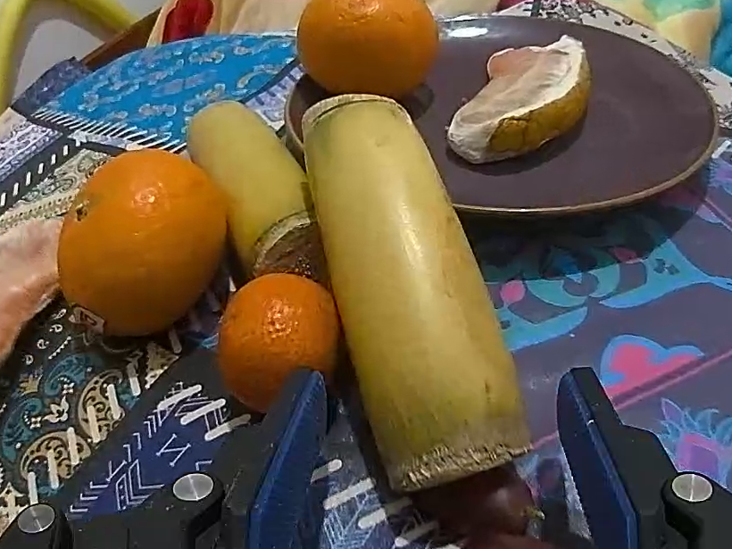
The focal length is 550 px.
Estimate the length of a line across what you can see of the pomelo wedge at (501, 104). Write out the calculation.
Physical size ≈ 6.1 cm
Edge pixels: (452, 116), (590, 85)
Apparent size = sqrt((590 - 452)^2 + (116 - 85)^2) = 141 px
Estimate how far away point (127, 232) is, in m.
0.140
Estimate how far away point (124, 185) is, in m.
0.147
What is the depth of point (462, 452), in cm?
10.9
